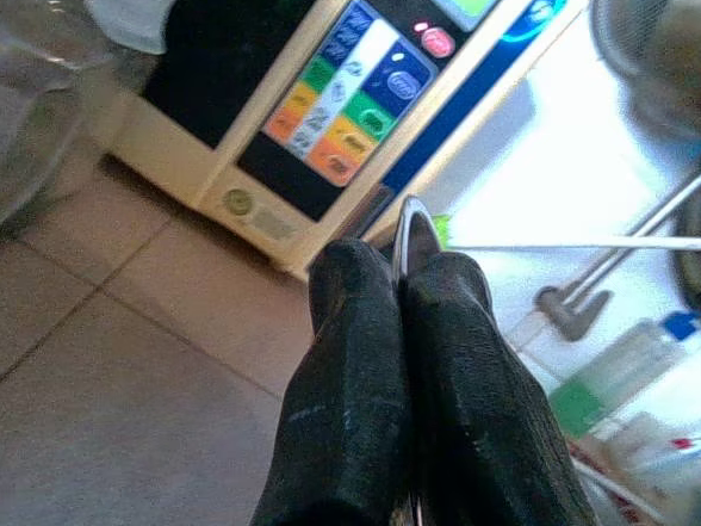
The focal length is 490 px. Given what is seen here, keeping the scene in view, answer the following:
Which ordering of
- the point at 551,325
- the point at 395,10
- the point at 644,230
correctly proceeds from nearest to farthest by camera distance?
the point at 395,10, the point at 644,230, the point at 551,325

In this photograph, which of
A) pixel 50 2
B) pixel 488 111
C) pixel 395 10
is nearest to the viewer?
pixel 50 2

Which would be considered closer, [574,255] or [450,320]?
[450,320]

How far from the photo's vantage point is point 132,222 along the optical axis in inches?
12.54

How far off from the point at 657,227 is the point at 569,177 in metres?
0.114

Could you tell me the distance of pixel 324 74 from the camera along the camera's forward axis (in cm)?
30.5

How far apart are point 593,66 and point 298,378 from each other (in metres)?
0.521

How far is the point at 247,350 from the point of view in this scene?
302 mm

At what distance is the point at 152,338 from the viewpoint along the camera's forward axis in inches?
10.12

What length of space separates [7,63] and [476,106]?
0.836 feet

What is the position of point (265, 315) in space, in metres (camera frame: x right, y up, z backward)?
(-0.061, -0.038, -0.342)

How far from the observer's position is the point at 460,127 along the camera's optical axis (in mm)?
324

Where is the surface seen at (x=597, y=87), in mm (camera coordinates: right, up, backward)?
(252, 178, -477)

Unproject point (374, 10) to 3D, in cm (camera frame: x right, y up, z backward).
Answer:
(1.5, 15.5, -29.0)

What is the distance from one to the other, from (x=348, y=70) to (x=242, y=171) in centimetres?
9.8

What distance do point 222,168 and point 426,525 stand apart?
29.9cm

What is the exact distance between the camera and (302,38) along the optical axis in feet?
0.970

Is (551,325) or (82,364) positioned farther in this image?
(551,325)

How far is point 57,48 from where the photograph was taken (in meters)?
0.179

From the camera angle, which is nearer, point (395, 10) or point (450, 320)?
point (450, 320)

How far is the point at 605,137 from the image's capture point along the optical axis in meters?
0.498

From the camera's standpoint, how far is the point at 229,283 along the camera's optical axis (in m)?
0.342

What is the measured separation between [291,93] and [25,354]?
206 mm
